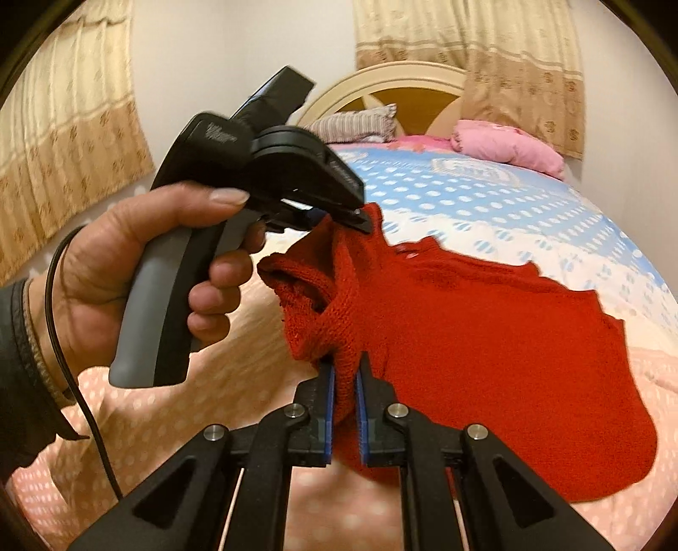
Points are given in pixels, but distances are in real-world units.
- point (201, 100) ↔ point (147, 418) distance: 2155 millimeters
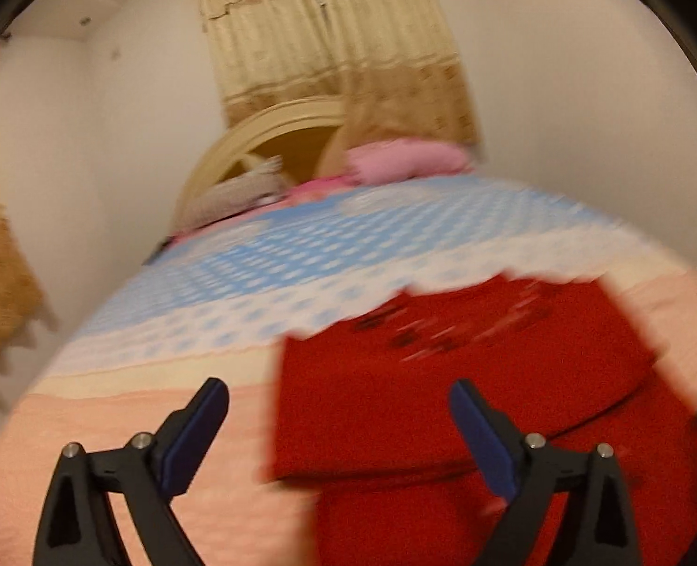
- point (570, 381) ↔ point (128, 155) distance: 2399 millimeters
